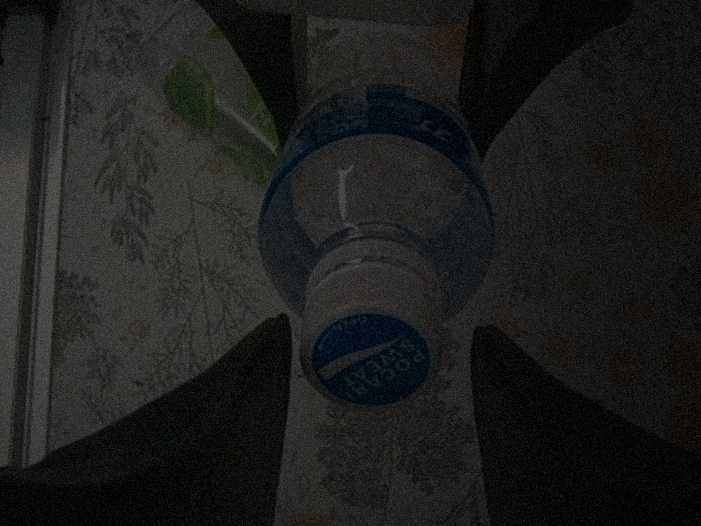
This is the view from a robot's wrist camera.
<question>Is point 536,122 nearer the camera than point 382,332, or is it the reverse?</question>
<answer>point 382,332</answer>
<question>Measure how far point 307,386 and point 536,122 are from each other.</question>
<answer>22.5 cm</answer>
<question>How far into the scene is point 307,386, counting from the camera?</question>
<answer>38.5 cm</answer>
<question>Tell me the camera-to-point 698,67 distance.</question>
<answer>45.3 cm</answer>
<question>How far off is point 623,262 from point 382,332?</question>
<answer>32.6 cm</answer>
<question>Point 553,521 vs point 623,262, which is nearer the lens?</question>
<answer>point 553,521</answer>
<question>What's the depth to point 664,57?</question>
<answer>45.3 cm</answer>
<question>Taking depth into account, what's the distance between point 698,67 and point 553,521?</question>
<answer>46.7 cm</answer>
